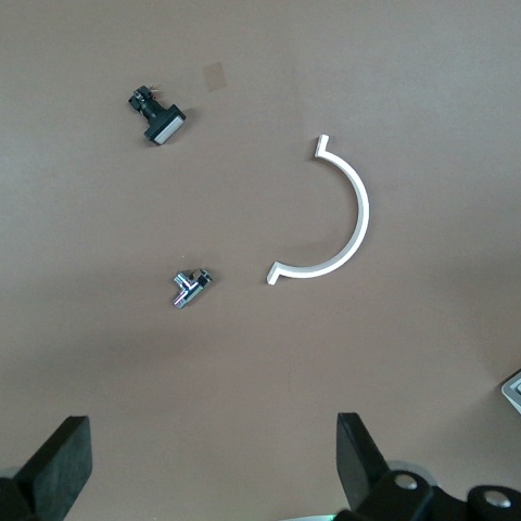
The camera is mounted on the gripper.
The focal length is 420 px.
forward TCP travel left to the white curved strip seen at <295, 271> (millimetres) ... 378
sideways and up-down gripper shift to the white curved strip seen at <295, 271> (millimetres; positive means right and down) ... 78, -21
